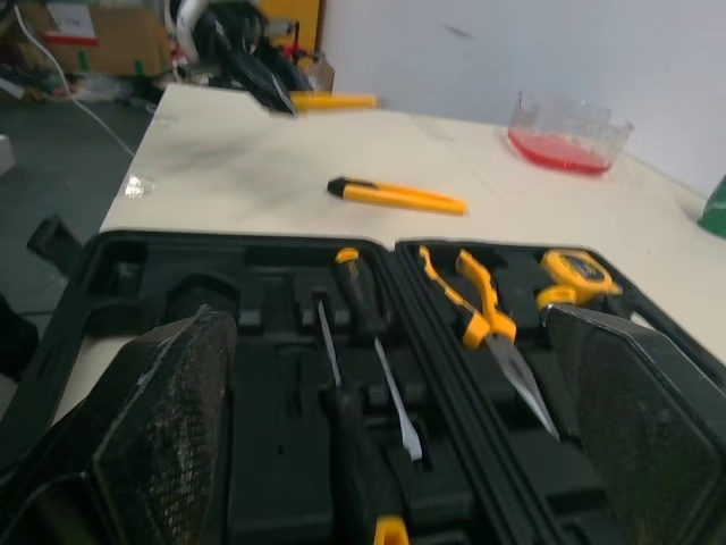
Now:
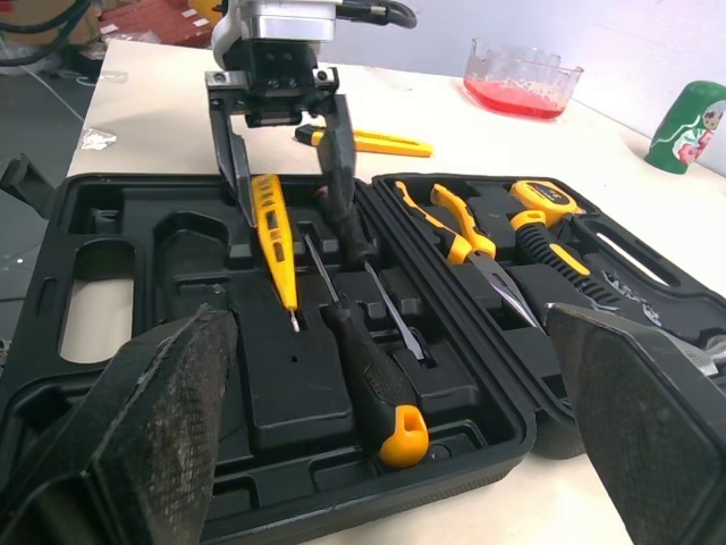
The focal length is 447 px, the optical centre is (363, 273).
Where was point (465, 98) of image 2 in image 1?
[508, 150]
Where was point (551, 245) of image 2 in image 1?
hidden
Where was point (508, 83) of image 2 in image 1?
[553, 137]
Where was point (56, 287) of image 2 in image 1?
[61, 351]
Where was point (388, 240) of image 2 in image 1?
[401, 315]
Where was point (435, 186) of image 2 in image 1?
[460, 254]
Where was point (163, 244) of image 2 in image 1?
[177, 306]
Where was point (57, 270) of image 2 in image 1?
[66, 334]
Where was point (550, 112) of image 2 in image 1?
[596, 169]
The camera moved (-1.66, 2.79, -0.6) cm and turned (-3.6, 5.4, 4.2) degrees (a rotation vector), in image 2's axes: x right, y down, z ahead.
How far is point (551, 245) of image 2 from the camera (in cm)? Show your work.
In image 1: hidden, so can't triangulate
Estimated depth ≈ 29.7 cm
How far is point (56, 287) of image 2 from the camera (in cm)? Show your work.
In image 1: (61, 351)
Lens distortion: small
With the camera's turn undone = (61, 351) rotated by (3.6, -5.4, -4.2) degrees = (5, 352)
Parallax in y = 352 − 287 = 65 px
Pixels from centre = 352 − 273 = 79 px
Depth = (focal length × move down − pixels from centre × move ahead) ÷ parallax = (447 × 2.79 − 79 × (-0.6)) ÷ 65 = (1247.13 − (-47.4)) ÷ 65 = 1294.53 ÷ 65 = 19.9 cm
